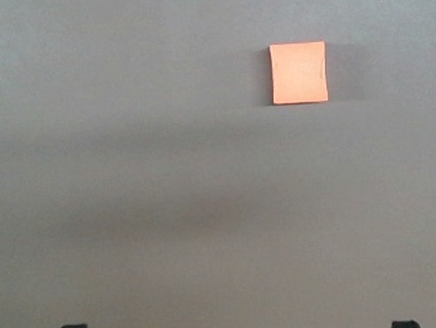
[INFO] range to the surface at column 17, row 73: 0.643 m
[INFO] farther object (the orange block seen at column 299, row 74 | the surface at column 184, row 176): the surface at column 184, row 176
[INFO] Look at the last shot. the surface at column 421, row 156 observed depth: 0.592 m
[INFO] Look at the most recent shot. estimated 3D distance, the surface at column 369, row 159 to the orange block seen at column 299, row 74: 0.144 m
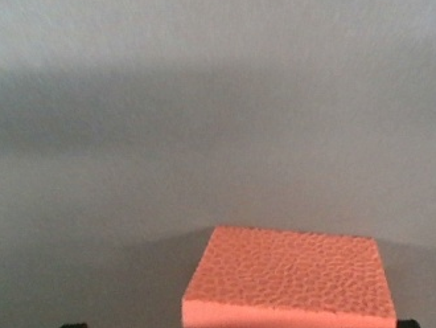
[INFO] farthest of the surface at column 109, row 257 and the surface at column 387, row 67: the surface at column 109, row 257
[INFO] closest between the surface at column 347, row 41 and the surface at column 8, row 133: the surface at column 347, row 41
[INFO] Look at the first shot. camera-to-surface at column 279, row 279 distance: 0.651 m
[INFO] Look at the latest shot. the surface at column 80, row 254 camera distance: 0.205 m
